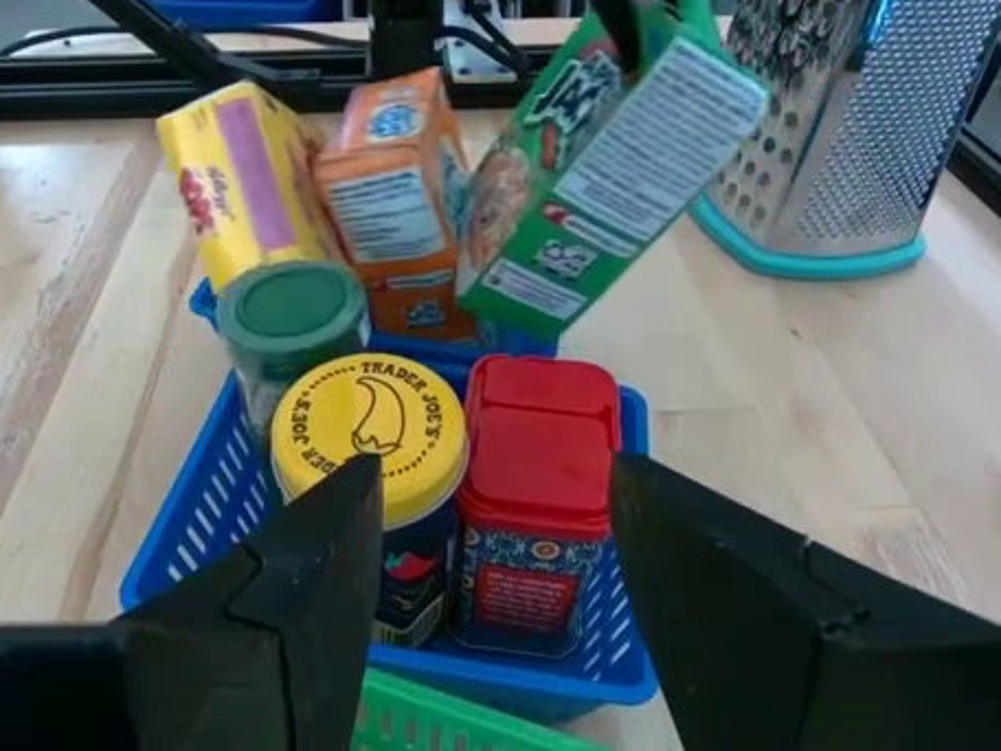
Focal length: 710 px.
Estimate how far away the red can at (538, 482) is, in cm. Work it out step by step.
Real size: about 9.5 cm
Opposite edges: (526, 652), (547, 358)
Apparent size = sqrt((547 - 526)^2 + (652 - 358)^2) = 295 px
Distance = focal length * real size / apparent size = 710 * 9.5 / 295 = 22.9 cm
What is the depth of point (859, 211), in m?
0.372
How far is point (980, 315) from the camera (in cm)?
36.8
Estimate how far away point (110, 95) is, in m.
0.527
